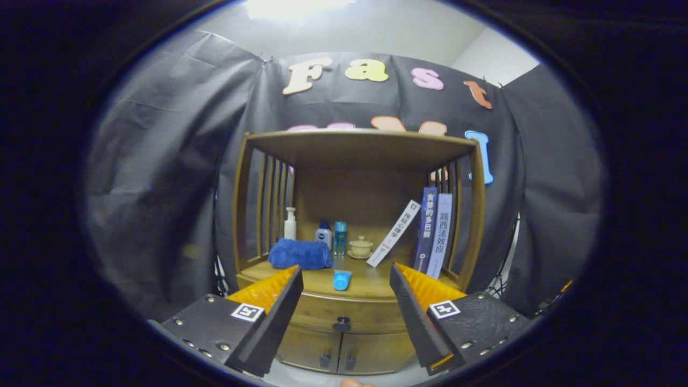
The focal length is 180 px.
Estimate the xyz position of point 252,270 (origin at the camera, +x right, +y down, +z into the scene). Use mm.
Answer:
(-245, 204, 366)

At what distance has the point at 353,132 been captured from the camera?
13.42 inches

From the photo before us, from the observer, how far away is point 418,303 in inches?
3.07

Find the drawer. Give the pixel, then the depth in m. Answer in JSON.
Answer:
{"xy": [344, 312], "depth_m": 0.301}

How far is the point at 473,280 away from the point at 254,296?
983 millimetres

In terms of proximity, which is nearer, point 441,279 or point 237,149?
point 441,279

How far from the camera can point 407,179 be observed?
0.643m

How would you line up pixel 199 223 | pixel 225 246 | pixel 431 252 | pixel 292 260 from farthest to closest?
pixel 225 246 → pixel 199 223 → pixel 292 260 → pixel 431 252

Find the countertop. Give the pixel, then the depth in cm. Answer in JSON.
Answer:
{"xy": [371, 279], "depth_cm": 39.8}

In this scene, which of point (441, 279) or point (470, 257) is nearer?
point (470, 257)

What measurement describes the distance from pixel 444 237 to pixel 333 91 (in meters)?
0.866

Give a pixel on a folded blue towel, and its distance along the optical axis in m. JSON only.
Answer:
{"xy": [300, 254], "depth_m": 0.427}

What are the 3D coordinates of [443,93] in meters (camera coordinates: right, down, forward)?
(0.508, -0.661, 0.673)

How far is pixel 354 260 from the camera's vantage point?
54.1 centimetres

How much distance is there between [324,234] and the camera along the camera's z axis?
608 mm

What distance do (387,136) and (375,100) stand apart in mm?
513

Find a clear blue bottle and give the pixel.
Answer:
[340,238]

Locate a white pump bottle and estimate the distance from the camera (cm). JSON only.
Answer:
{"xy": [290, 223], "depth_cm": 58.7}

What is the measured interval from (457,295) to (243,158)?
0.465 meters

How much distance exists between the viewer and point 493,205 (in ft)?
2.115

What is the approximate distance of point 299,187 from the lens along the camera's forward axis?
2.244 feet

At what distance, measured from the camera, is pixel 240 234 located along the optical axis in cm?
35.7

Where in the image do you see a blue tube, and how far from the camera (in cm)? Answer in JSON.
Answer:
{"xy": [342, 280], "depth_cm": 33.4}
